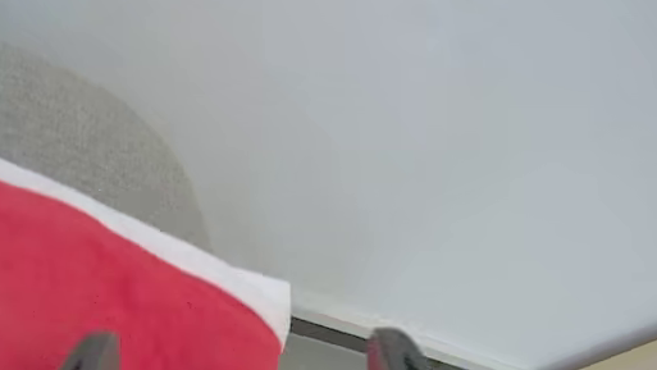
How far does the spot at (393,81) lie from the point of view of this shot in cm? Leave out the unit.
45.2

Please report the distance between the lens and the spot at (178,88). [cm] Leave out the unit.
42.6

Less than 41cm from the camera: is that where the spot at (634,242) is? Yes or no?
No

depth of the spot at (302,119)
[cm] Leave out the unit.
46.0

What's the camera's distance to the spot at (316,232) in cm? Leave out the unit.
53.9

Depth to the spot at (651,227), please. [cm] Leave out the unit.
61.1

I want to know how far the spot at (491,163) is from the camera. [cm] Leave out the unit.
51.9

Checking: how far is the spot at (393,81) from the spot at (491,163) in cm? Leave out the unit.
11.9

